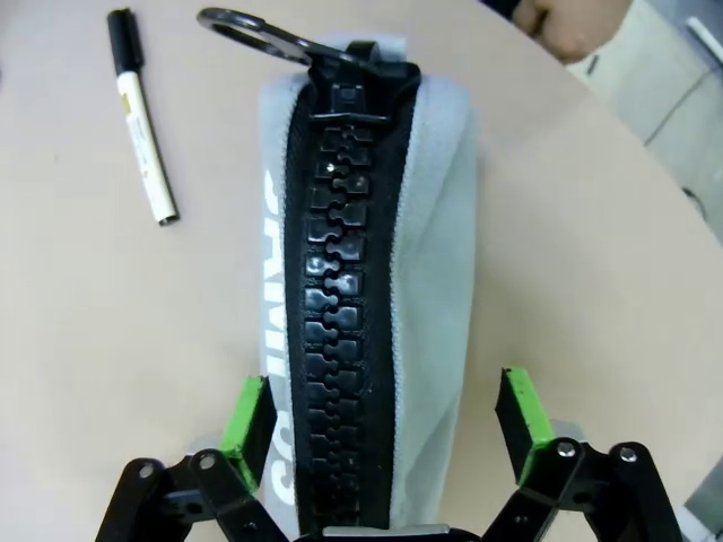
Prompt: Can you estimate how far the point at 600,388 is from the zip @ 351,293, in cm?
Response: approximately 16.4 centimetres

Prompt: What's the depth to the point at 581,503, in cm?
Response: approximately 8.4 centimetres

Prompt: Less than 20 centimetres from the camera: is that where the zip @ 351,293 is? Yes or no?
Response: yes

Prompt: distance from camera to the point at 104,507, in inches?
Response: approximately 8.3 inches

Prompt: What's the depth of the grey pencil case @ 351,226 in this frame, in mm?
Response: approximately 96 millimetres

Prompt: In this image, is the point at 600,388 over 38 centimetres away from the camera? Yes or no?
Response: no

